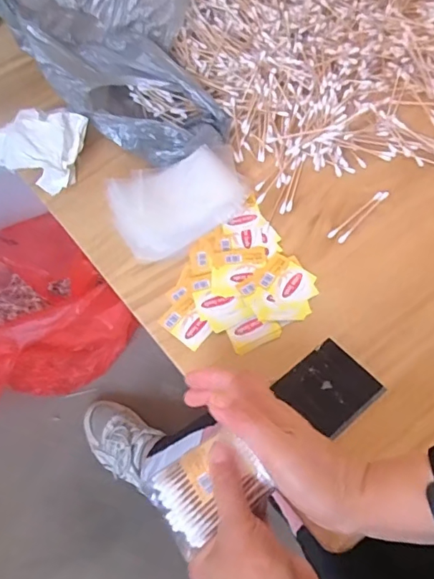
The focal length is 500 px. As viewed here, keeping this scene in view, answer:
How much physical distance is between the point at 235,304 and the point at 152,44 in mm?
279

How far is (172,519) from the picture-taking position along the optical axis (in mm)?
340

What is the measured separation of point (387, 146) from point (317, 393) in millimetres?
266

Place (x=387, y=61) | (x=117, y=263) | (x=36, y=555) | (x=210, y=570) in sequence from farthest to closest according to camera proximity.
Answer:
(x=36, y=555) > (x=387, y=61) > (x=117, y=263) > (x=210, y=570)

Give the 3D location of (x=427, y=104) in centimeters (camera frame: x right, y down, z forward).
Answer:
(22.0, -19.3, 52.5)

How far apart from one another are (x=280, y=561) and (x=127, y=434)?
0.567 meters

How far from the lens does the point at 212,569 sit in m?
0.314

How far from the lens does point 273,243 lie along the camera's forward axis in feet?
1.511

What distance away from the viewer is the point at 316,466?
0.943 feet

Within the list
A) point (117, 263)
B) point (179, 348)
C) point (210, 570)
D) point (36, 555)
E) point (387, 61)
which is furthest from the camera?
point (36, 555)

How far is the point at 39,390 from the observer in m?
0.959

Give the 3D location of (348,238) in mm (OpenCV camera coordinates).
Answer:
(120, -47, 459)

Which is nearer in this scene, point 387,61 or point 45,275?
point 387,61

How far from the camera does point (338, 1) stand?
58.3 centimetres

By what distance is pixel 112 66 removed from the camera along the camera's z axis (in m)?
0.510

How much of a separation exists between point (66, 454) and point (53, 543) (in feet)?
0.476

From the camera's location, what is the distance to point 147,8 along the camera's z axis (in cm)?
49.4

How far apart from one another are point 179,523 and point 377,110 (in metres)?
0.432

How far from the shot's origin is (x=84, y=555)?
0.833m

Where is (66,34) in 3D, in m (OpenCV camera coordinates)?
(-0.155, -0.263, 0.511)

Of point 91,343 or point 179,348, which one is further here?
point 91,343

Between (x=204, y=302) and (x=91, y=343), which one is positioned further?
(x=91, y=343)

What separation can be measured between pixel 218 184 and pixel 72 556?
0.694 metres
